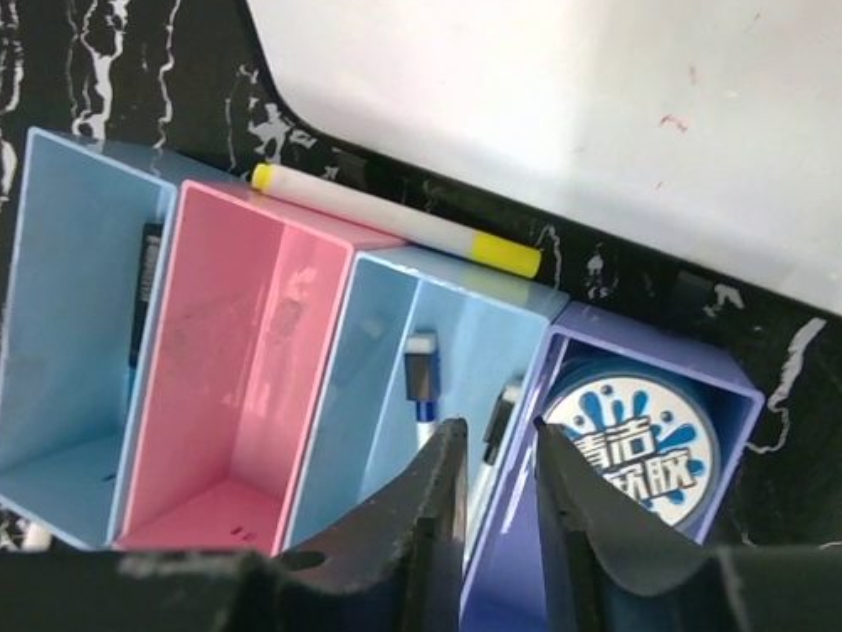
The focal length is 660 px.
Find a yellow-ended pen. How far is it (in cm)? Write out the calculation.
Pixel: (281, 182)
Edges: (252, 172), (538, 266)
Size in the image = √((538 - 252)² + (266 - 172)²) = 301 px
True size ≈ 12.5 cm
Depth = focal length × true size / size in the image = 660 × 12.5 / 301 = 27.4 cm
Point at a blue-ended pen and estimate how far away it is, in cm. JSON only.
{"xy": [422, 350], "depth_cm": 29.8}
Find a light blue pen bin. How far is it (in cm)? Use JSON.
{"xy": [64, 422], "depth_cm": 32.7}
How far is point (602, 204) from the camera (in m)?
0.24
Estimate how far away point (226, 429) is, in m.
0.33
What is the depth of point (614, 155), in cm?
22.3
